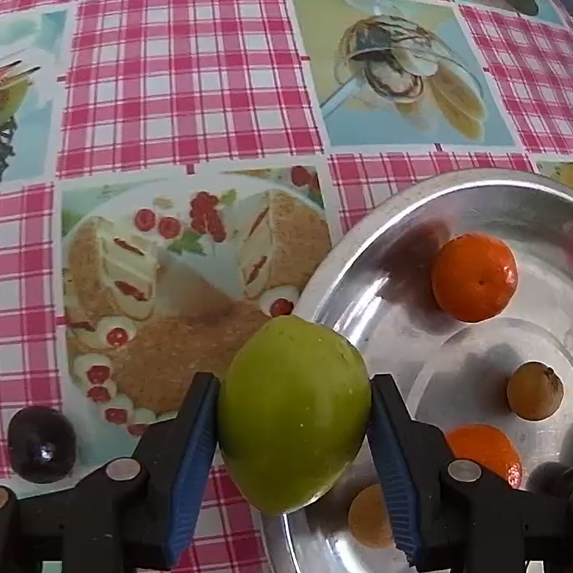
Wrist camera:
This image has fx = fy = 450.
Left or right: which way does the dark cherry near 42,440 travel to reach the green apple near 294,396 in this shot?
right

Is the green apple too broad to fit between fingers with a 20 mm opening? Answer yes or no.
yes

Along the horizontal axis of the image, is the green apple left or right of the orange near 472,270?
left

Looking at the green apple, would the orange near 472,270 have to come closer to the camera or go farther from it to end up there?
closer

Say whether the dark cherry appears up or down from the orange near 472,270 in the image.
down

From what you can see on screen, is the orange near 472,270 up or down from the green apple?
up

